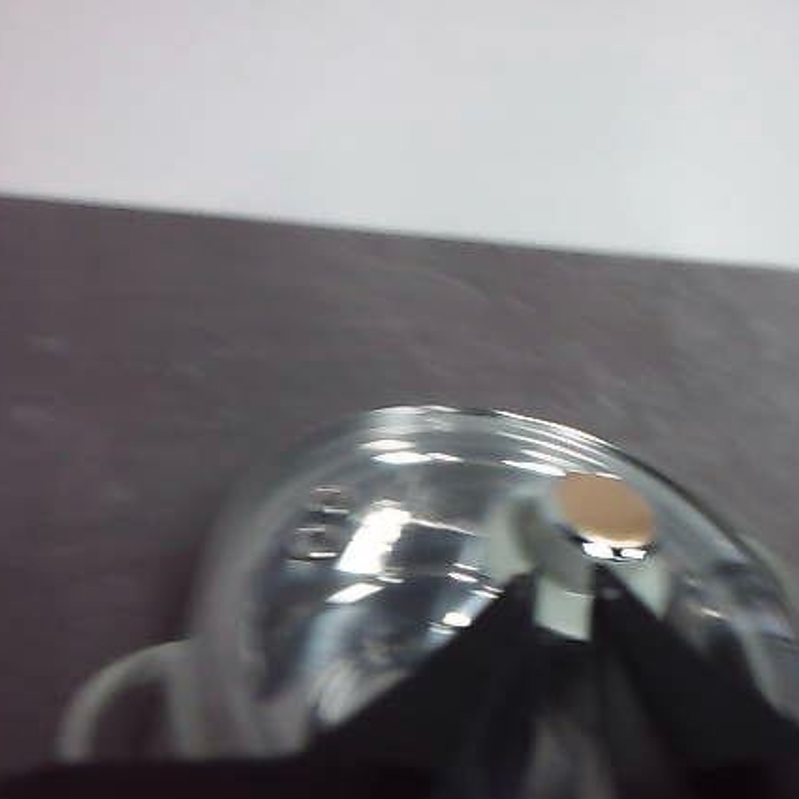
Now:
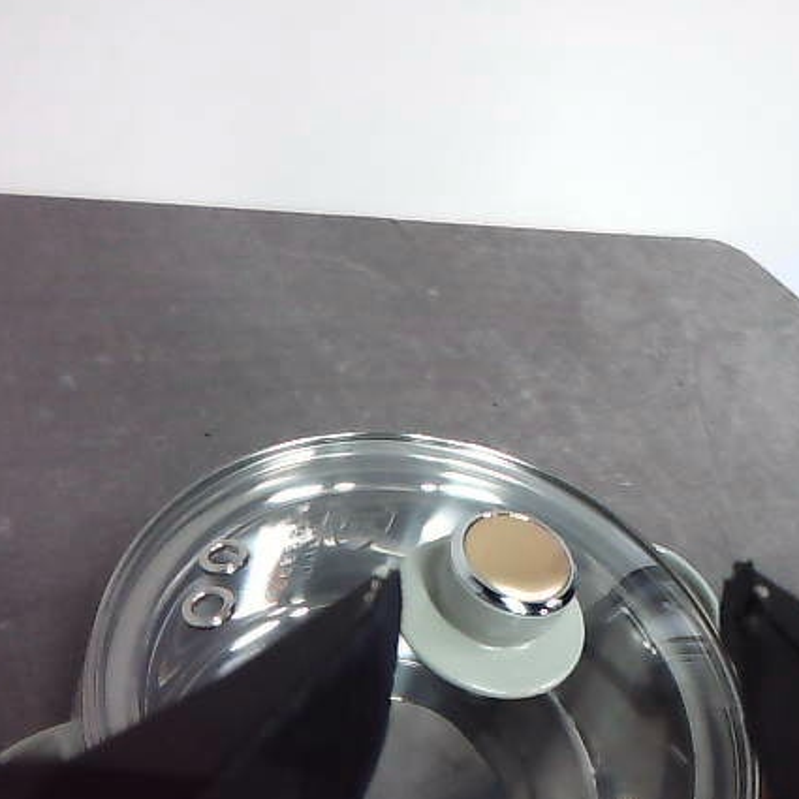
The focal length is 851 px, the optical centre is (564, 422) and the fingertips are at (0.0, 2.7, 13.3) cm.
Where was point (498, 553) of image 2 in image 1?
[588, 505]
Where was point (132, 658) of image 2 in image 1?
[242, 585]
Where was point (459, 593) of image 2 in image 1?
[550, 539]
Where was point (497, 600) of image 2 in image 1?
[585, 546]
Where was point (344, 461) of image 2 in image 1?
[439, 433]
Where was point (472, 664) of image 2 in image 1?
[557, 609]
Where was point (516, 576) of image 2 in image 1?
[604, 526]
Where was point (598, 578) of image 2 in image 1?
[674, 557]
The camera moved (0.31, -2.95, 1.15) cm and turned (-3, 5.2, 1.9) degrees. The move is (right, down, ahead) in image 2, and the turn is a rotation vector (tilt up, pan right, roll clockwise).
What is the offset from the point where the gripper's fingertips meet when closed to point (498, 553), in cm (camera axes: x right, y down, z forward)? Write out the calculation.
In image 1: (588, 505)
Lens distortion: small
With the camera's turn undone = (588, 505) rotated by (3, -5.2, -1.9) degrees = (513, 461)
Disparity in y = 461 - 553 = -92 px
Pixels from centre = 461 - 422 = 39 px
Depth = (focal length * move down - pixels from centre * move ahead) / disparity = (851 * (-2.95) - 39 * 1.15) / (-92) = (-2510.45 - 44.85) / (-92) = -2555.3 / (-92) = 27.8 cm
Right of the camera = (x - centre x) * depth / focal length = (498 - 564) * 27.8 / 851 = -2.2 cm
Down from the camera = (y - centre y) * depth / focal length = (553 - 422) * 27.8 / 851 = 4.3 cm
Offset = (right, down, depth) - fingertips = (-2.2, 4.3, 27.8) - (0.0, 2.7, 13.3) = (-2.2, 1.6, 14.5) cm
Between the fingers? no
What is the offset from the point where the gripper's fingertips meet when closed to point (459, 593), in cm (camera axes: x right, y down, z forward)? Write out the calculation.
In image 1: (550, 539)
Lens distortion: small
With the camera's turn undone = (550, 539) rotated by (3, -5.2, -1.9) degrees = (476, 496)
Disparity in y = 496 - 593 = -97 px
Pixels from centre = 496 - 422 = 74 px
Depth = (focal length * move down - pixels from centre * move ahead) / disparity = (851 * (-2.95) - 74 * 1.15) / (-97) = (-2510.45 - 85.1) / (-97) = -2595.55 / (-97) = 26.8 cm
Right of the camera = (x - centre x) * depth / focal length = (459 - 564) * 26.8 / 851 = -3.3 cm
Down from the camera = (y - centre y) * depth / focal length = (593 - 422) * 26.8 / 851 = 5.4 cm
Offset = (right, down, depth) - fingertips = (-3.3, 5.4, 26.8) - (0.0, 2.7, 13.3) = (-3.3, 2.7, 13.5) cm
Between the fingers? no
